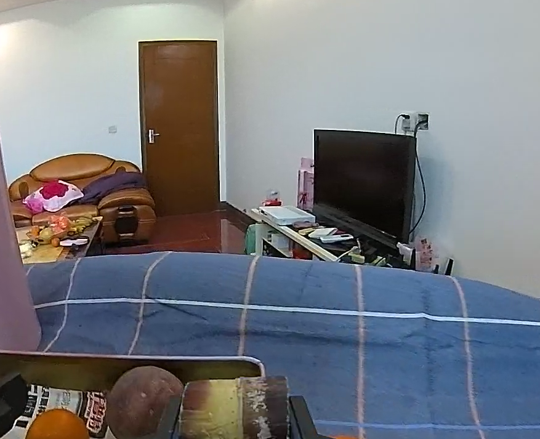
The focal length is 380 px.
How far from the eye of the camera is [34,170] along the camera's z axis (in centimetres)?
320.4

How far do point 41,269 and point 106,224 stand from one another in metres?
2.790

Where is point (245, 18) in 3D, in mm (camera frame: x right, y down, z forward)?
(-181, -2054, 3428)

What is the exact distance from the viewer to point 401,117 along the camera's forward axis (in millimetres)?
1619

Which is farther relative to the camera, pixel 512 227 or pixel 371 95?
pixel 371 95

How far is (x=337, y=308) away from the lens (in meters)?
0.282

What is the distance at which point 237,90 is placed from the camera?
12.445 ft

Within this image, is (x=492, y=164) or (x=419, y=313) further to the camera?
(x=492, y=164)

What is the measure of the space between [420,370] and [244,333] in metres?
0.137

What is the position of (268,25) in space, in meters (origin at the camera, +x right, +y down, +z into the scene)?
(0.025, -1.698, 2.978)

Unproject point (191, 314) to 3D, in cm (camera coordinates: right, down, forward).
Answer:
(-6.2, 7.5, 29.0)

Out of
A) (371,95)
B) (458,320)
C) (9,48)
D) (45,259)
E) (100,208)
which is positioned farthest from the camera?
(9,48)

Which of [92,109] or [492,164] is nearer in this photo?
[492,164]

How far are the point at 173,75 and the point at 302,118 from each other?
2.111 metres

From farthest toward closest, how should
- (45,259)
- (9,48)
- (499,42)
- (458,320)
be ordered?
1. (9,48)
2. (45,259)
3. (499,42)
4. (458,320)

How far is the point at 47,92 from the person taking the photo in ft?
11.266

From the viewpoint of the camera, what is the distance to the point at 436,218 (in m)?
1.494

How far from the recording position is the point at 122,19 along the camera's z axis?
3621 mm

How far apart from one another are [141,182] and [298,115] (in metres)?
1.656

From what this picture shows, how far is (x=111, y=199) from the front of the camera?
2983mm

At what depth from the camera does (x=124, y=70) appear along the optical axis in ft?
12.294

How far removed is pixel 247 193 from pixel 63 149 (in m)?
2.029

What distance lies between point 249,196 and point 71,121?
2.081m
